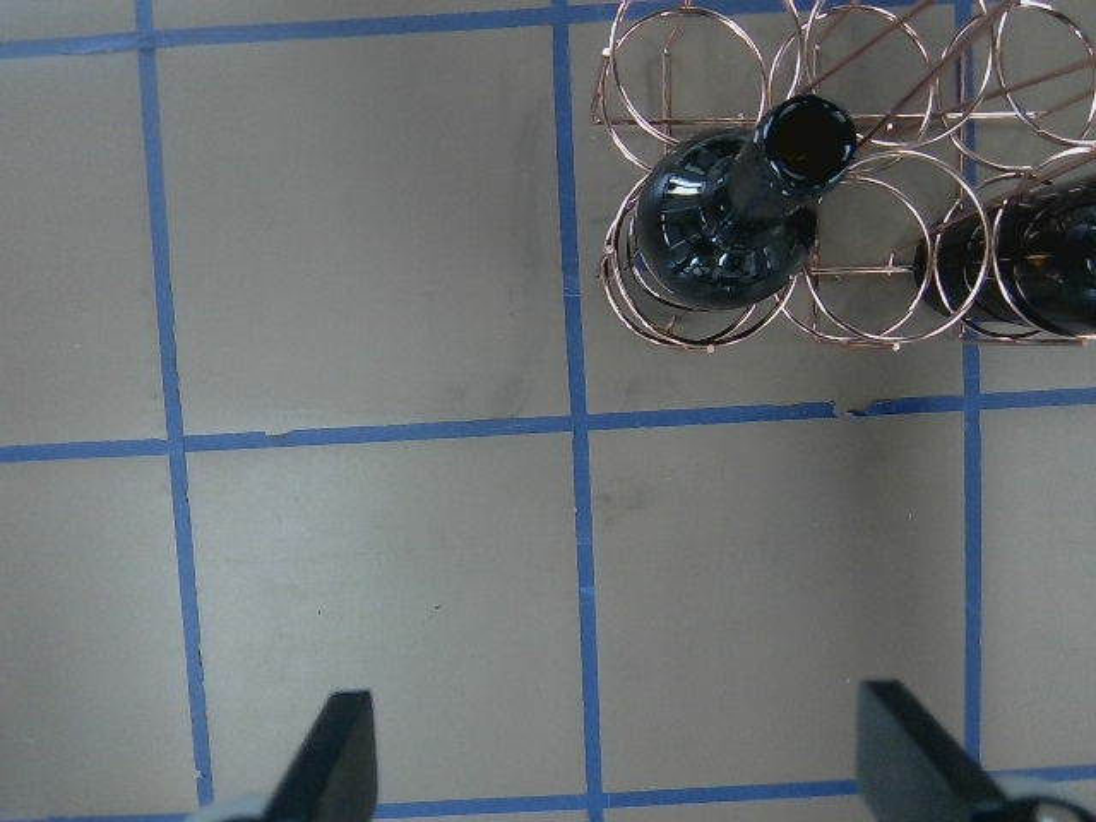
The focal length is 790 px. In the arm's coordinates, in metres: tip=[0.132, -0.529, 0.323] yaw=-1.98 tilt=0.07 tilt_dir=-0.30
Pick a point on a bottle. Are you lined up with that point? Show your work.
Bottle: pixel (725, 209)
Going straight down, the gripper lands at: (578, 496)
Gap right in the image ≈ 0.049 m
Gap up in the image ≈ 0.125 m
Image right, in the arm's axes = (cos(yaw), sin(yaw)) = (cos(-1.98), sin(-1.98)) = (-0.398, -0.917)
Image up, in the arm's axes = (-sin(yaw), cos(yaw)) = (0.917, -0.398)
Move = gap right · image right + gap up · image up = 0.049 · (-0.398, -0.917) + 0.125 · (0.917, -0.398) = (0.095, -0.095) m
Goal = tip + move = (0.132, -0.529) + (0.095, -0.095) = (0.227, -0.624) m
Length of the move = √(0.095² + (-0.095)²) = 0.134 m
Lined up (within 0.02 m)? 0.134 ≥ 0.02, so no
